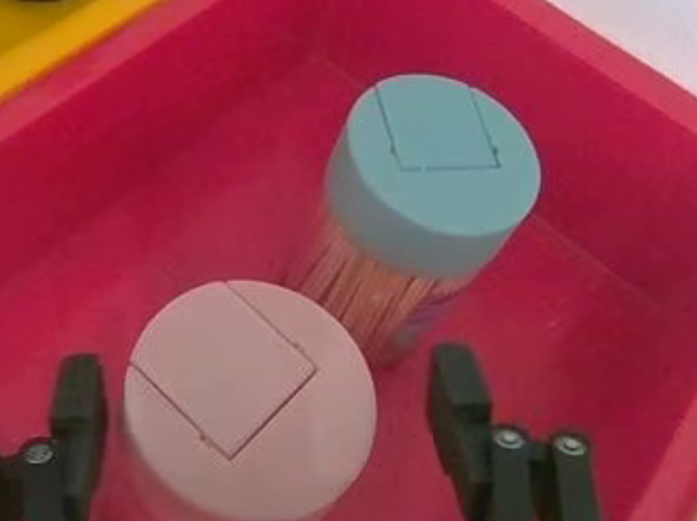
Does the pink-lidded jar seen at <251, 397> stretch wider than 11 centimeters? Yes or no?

No

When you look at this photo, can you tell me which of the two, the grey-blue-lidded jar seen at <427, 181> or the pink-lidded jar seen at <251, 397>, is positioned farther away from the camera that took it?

The grey-blue-lidded jar sits farther back.

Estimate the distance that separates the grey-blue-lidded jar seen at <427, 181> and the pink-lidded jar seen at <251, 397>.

They're about 0.070 meters apart.

